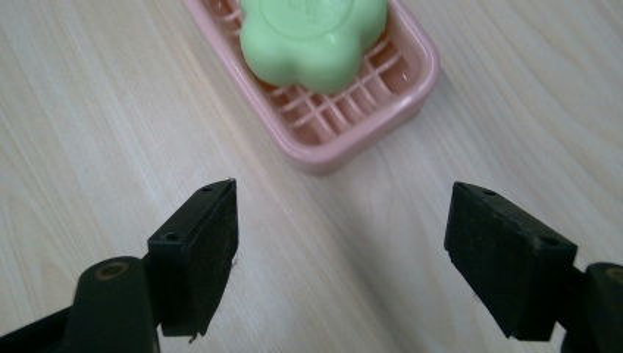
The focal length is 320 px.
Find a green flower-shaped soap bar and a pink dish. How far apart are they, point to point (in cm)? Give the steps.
Green flower-shaped soap bar: at (306, 37), depth ≈ 12.5 cm
Pink dish: at (323, 127), depth ≈ 15.8 cm
Gap across the image ≈ 3.1 cm
Depth gap = 15.8 − 12.5 = 3.3 cm
Total distance = √(gap across the image² + depth gap²) = √(3.1² + 3.3²) = 4.5 cm
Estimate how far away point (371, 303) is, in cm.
16.4
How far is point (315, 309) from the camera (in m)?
0.166
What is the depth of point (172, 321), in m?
0.067
